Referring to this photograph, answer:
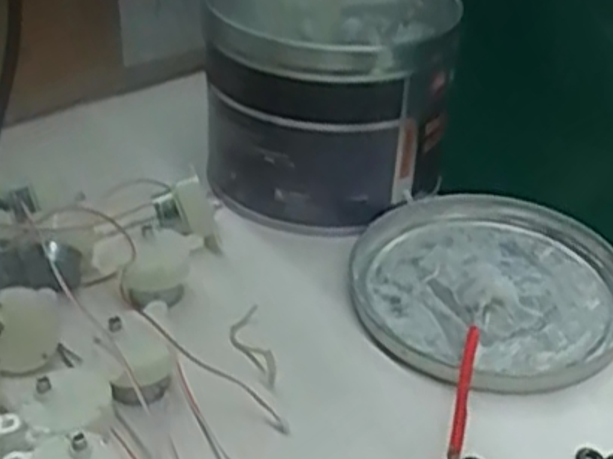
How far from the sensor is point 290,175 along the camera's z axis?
1.502 ft

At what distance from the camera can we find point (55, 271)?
415 millimetres

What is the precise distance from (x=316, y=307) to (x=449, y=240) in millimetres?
86

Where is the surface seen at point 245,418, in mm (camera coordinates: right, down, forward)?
(-24, 74, 366)

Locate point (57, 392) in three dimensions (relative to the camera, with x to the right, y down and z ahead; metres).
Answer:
(-0.088, 0.058, 0.333)

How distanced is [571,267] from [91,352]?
234 millimetres

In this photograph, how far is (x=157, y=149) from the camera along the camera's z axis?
23.47 inches

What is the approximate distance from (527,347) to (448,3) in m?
0.187

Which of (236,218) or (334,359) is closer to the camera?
(334,359)

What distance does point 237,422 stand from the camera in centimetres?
36.5

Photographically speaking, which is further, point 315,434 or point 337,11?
point 337,11

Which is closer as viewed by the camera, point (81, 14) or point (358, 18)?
point (358, 18)

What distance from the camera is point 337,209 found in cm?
45.8

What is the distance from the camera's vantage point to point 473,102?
1.407 m

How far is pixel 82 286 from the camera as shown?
428 millimetres

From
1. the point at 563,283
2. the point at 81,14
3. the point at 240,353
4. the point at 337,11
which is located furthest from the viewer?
the point at 81,14

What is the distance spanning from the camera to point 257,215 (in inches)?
18.77

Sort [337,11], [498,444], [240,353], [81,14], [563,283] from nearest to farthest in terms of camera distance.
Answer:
[498,444], [240,353], [563,283], [337,11], [81,14]

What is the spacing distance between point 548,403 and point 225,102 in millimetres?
208

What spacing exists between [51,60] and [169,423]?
35.6cm

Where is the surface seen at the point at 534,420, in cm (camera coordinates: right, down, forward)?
(9.1, 7.7, 36.5)

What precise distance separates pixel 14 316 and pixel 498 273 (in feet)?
0.722

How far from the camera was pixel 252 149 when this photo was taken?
46.2 cm
